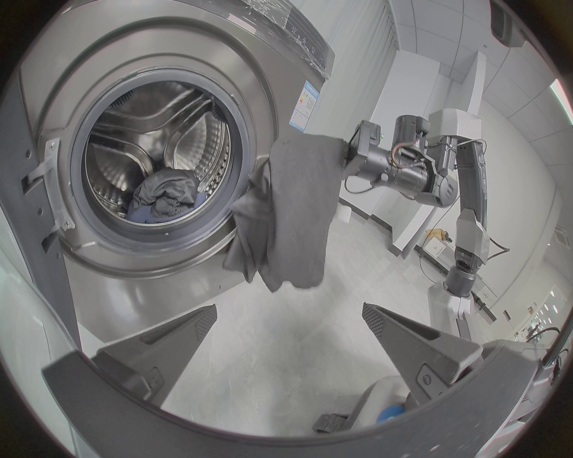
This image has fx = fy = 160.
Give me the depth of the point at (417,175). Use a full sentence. Looking through the camera, the point at (417,175) is about 0.188 m away.
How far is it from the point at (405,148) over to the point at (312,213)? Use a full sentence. The point at (312,213) lies at a distance from the point at (405,148) of about 0.180 m.
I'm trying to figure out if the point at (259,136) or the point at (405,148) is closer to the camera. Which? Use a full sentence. Comparing the point at (259,136) and the point at (405,148), the smaller distance from the camera belongs to the point at (405,148).
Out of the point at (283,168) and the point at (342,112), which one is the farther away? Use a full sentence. Out of the point at (283,168) and the point at (342,112), the one further from the camera is the point at (342,112).
